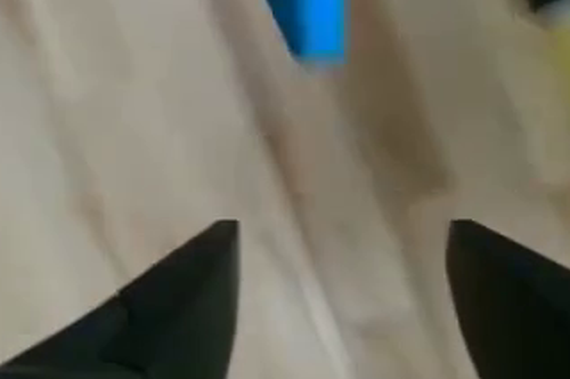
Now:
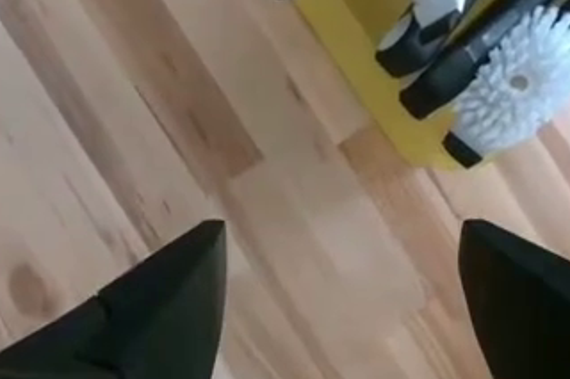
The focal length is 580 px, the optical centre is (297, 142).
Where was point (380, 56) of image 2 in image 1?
out of view
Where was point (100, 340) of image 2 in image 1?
on the gripper
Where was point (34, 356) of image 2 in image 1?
on the gripper
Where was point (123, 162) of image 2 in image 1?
[299, 161]
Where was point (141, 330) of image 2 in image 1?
on the gripper
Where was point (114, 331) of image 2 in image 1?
on the gripper
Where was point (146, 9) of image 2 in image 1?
out of view
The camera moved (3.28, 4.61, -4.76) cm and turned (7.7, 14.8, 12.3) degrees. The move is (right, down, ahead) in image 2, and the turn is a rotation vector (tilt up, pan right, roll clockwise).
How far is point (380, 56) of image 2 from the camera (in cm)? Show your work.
In image 1: out of view, so can't triangulate
Depth by eye ≈ 30.4 cm
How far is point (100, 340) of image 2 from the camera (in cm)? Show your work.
In image 1: it moves with the camera, so can't triangulate
Depth by eye ≈ 6.2 cm
